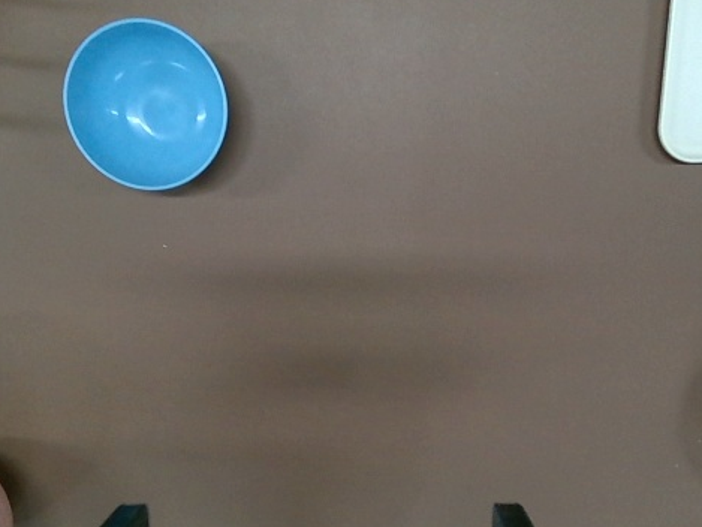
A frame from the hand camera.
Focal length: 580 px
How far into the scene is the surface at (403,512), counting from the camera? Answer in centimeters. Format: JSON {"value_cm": 61.2}
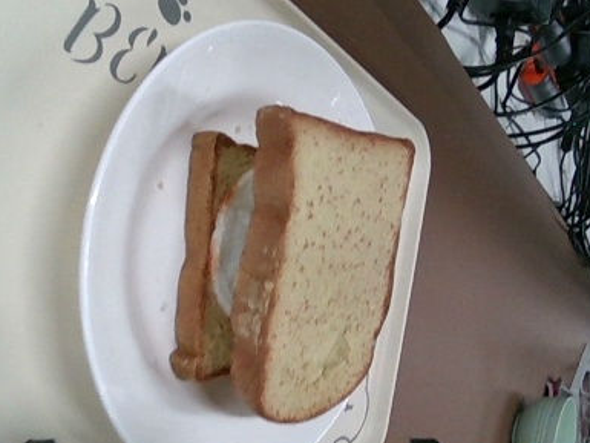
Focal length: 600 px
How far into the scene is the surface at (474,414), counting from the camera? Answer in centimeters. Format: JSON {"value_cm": 63.9}
